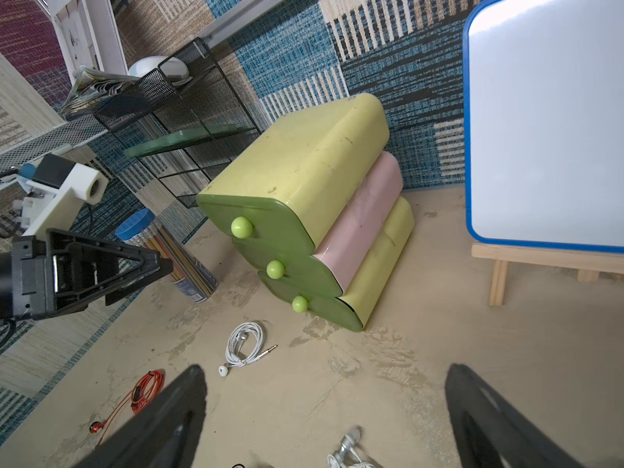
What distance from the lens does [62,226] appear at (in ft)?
0.946

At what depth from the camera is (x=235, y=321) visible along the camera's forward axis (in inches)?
19.98

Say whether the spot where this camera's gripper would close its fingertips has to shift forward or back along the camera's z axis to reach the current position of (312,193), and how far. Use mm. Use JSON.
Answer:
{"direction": "forward", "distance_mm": 172}

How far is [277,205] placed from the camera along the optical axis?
10.10 inches

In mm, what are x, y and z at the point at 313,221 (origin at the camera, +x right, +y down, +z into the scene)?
(3, -12, 272)

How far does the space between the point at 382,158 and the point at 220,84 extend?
18.22 inches

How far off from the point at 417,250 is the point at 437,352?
6.28 inches

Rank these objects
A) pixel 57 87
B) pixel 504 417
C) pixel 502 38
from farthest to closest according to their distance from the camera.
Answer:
pixel 57 87, pixel 502 38, pixel 504 417

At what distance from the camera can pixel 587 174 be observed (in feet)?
0.690

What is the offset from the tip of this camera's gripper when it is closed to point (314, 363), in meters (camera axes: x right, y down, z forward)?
(-0.002, 0.121, 0.278)

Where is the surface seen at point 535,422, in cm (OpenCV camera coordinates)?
(20.5, 16.1, 22.9)

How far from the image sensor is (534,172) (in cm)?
23.3

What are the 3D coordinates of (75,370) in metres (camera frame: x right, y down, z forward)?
(-0.541, 0.293, 0.638)

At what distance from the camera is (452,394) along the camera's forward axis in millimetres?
90

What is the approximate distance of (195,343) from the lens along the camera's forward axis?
0.519 m

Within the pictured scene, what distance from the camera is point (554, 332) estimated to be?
0.266 m

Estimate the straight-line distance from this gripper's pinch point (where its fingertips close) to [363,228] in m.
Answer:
0.248

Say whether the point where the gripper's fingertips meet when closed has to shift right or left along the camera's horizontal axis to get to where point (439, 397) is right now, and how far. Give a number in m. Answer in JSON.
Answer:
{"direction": "right", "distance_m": 0.132}

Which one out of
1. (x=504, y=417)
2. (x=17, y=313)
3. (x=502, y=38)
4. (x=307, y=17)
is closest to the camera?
(x=504, y=417)

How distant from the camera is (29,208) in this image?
0.937 feet

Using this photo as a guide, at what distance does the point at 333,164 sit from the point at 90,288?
25.5 cm

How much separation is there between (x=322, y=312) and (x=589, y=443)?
0.293 meters

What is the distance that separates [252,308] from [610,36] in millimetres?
544

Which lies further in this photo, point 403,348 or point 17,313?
point 403,348

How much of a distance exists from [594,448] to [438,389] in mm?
122

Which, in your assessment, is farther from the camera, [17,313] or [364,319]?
[364,319]

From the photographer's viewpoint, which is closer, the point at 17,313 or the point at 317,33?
the point at 17,313
